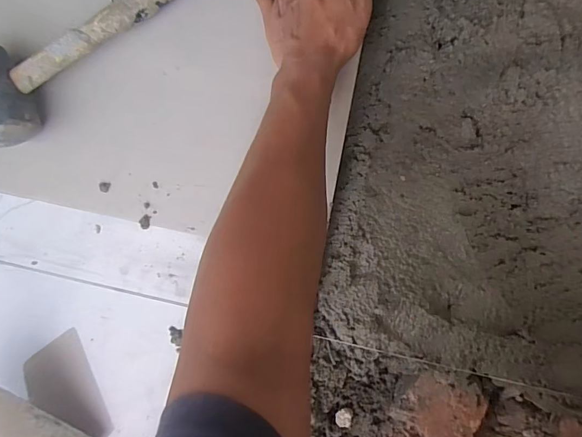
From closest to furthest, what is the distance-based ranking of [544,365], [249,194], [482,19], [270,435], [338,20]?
1. [270,435]
2. [249,194]
3. [338,20]
4. [482,19]
5. [544,365]

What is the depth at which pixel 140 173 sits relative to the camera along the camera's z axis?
409 mm

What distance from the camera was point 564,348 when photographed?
1.225ft

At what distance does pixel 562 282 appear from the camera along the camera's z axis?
1.185 feet

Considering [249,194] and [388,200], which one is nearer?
[249,194]

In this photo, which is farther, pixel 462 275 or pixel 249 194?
pixel 462 275

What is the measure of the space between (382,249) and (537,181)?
0.484 feet

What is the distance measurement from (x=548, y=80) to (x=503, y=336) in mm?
230

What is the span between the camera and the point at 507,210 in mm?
362

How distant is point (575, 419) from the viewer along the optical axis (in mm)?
408

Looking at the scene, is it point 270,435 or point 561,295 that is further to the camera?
point 561,295

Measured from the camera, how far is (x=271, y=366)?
0.703ft

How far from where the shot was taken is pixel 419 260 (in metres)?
0.381

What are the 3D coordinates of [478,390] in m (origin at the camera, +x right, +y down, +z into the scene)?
(0.179, 0.163, 0.402)

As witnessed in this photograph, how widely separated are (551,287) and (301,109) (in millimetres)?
273

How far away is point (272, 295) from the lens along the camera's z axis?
0.234 metres

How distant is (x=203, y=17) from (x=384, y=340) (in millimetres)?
349

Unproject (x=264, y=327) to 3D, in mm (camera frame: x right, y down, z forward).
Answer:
(-14, 57, 223)

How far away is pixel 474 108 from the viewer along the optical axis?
1.173 feet

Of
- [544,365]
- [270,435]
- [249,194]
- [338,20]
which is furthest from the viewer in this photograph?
[544,365]

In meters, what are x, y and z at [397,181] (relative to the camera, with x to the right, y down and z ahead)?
(0.097, -0.035, 0.374)

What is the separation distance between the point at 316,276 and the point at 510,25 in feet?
0.918

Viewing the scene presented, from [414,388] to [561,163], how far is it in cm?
25.1
